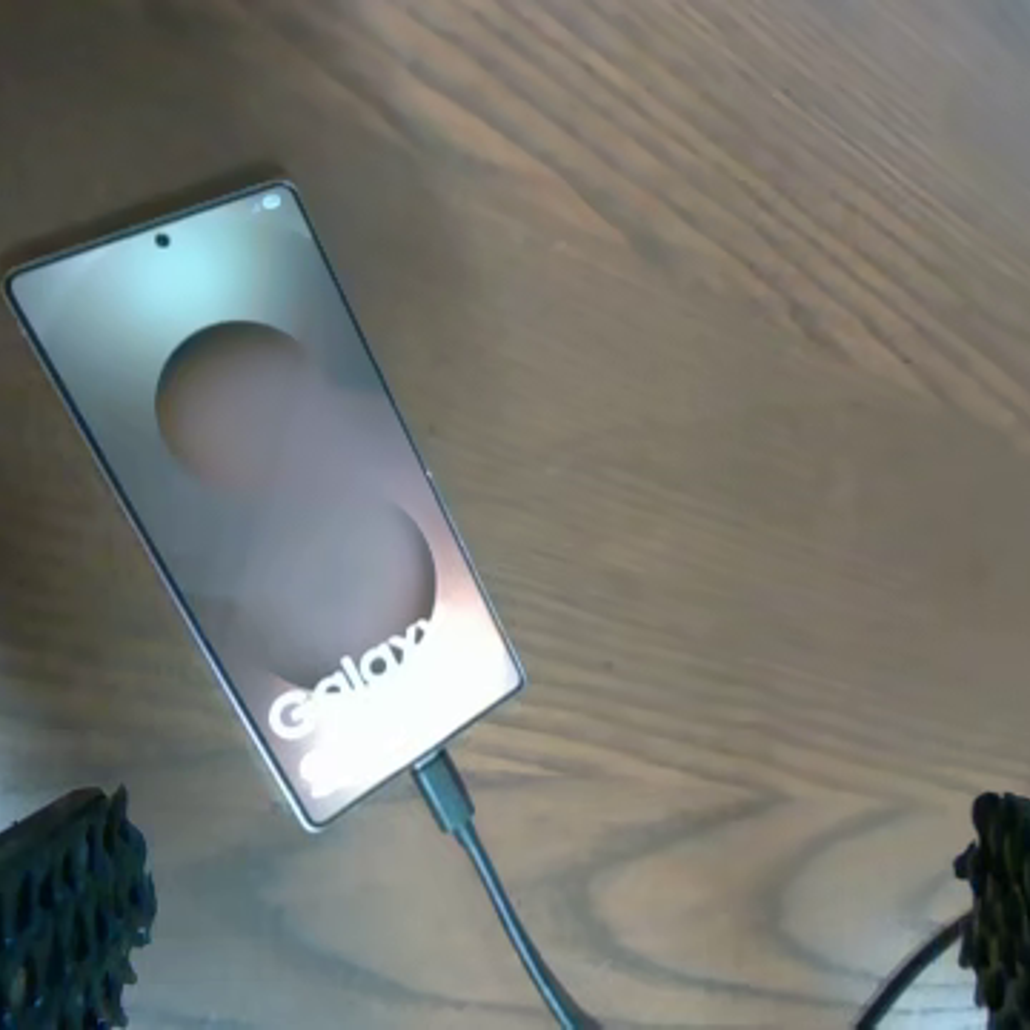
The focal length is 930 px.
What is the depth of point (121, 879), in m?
0.091
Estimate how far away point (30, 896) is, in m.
0.075
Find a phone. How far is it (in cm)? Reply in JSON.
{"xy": [187, 324], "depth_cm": 23.7}
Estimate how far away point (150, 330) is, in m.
0.233
